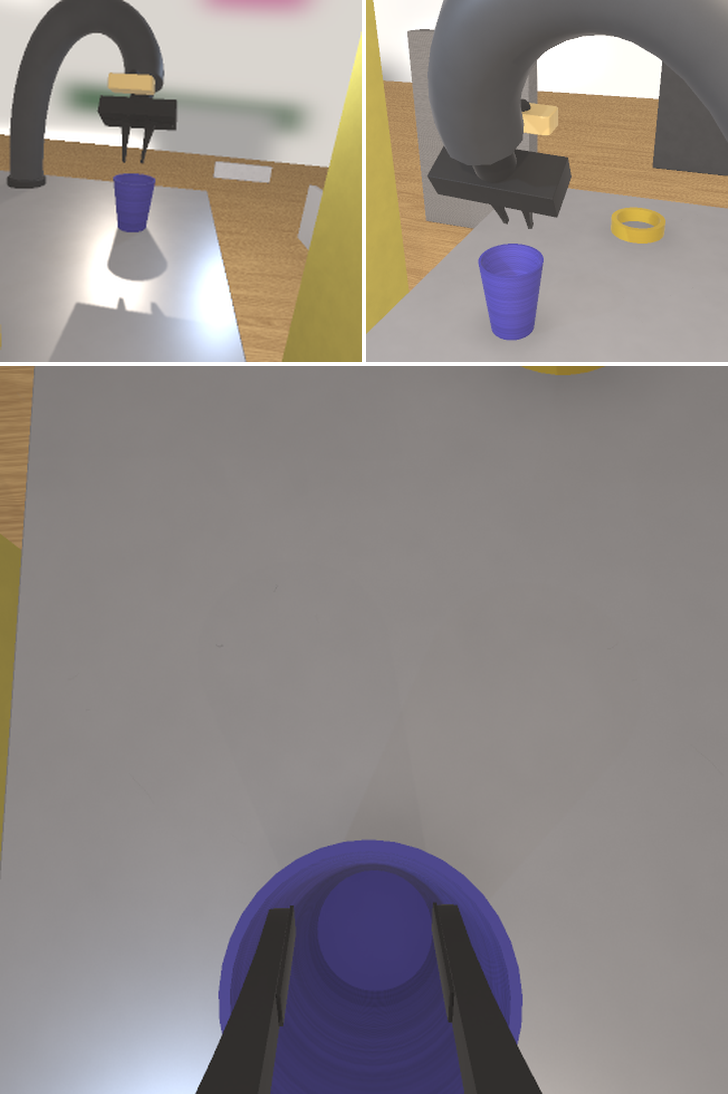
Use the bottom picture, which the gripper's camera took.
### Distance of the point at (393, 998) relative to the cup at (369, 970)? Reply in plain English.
The distance separating the cup at (369, 970) and the point at (393, 998) is roughly 1.6 centimetres.

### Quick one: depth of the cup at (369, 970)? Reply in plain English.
In camera coordinates, the cup at (369, 970) has a depth of 22.9 centimetres.

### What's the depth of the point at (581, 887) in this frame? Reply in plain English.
The z-distance from the camera to the point at (581, 887) is 23.6 centimetres.

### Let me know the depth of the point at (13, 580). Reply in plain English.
The z-distance from the camera to the point at (13, 580) is 79.6 centimetres.

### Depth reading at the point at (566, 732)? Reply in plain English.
The point at (566, 732) has a depth from the camera of 24.8 centimetres.

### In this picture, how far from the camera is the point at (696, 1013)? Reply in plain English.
In this image, the depth of the point at (696, 1013) is roughly 22.6 centimetres.

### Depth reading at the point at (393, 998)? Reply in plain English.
The z-distance from the camera to the point at (393, 998) is 21.8 centimetres.

